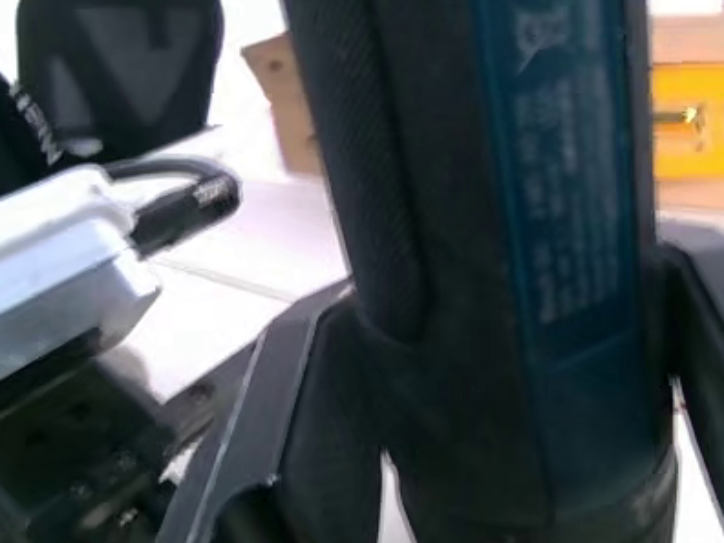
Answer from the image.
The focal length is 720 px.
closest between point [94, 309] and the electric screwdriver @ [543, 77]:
the electric screwdriver @ [543, 77]
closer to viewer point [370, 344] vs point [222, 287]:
point [370, 344]
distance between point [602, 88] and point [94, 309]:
11.7 centimeters
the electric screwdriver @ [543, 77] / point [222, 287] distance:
34.4 centimeters
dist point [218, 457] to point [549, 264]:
3.5 centimeters
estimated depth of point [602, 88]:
6.0 centimeters
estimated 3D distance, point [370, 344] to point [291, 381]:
1.0 centimeters
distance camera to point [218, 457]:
6.8 centimeters
